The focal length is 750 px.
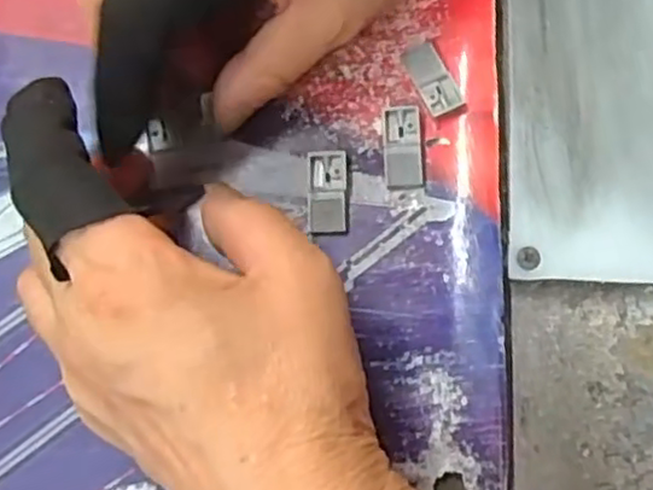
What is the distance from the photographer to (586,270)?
0.242 meters

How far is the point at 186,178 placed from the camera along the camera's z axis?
0.270 metres

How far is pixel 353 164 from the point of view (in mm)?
265

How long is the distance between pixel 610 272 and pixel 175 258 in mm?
137

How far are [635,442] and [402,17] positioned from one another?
0.549 ft

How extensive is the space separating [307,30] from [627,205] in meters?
0.122

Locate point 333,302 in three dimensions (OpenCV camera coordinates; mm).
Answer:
(3, 15, 208)

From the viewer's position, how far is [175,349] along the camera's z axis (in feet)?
0.630

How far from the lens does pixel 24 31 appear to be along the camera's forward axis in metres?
0.289

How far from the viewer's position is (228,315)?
19.7 cm

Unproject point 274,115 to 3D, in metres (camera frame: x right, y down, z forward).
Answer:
(-0.018, -0.048, 0.272)

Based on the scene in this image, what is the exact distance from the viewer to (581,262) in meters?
0.242

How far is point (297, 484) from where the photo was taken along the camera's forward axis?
0.185m

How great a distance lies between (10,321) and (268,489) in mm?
129

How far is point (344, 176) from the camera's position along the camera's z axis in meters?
0.261

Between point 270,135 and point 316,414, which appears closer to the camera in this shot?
point 316,414

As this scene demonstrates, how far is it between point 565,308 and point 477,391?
4.1cm

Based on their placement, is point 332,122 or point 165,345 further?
point 332,122

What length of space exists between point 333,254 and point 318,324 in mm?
61

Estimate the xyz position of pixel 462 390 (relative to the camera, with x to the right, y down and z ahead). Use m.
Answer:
(0.044, 0.046, 0.244)
